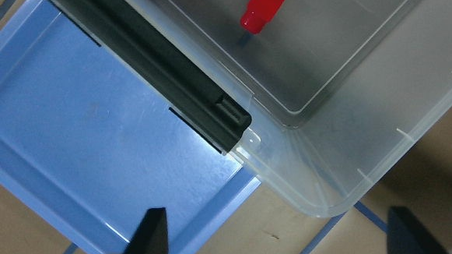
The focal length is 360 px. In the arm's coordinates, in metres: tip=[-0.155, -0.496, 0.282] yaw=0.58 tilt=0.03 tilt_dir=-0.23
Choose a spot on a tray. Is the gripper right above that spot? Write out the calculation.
Tray: pixel (93, 127)
Going straight down, the gripper lands at: (257, 101)
Offset right in the picture ≈ -0.198 m
Offset up in the picture ≈ -0.030 m
Picture right, in the arm's axes = (cos(yaw), sin(yaw)) = (cos(0.58), sin(0.58)) = (0.836, 0.548)
Picture up, in the arm's axes = (-sin(yaw), cos(yaw)) = (-0.548, 0.836)
Move = offset right × picture right + offset up × picture up = -0.198 × (0.836, 0.548) + (-0.030) × (-0.548, 0.836) = (-0.149, -0.134) m
Target = tip + move = (-0.155, -0.496) + (-0.149, -0.134) = (-0.304, -0.630) m
Length of the move = √((-0.149)² + (-0.134)²) = 0.200 m
Lined up (within 0.02 m)? 0.200 ≥ 0.02, so no
